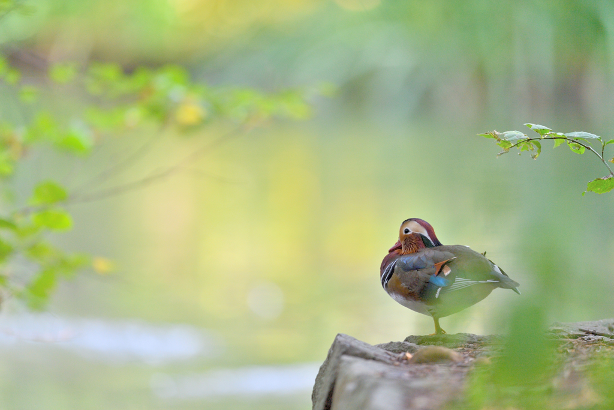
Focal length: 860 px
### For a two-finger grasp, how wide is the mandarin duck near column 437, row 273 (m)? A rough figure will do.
0.20 m.

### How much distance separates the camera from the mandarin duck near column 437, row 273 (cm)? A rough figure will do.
195 cm.

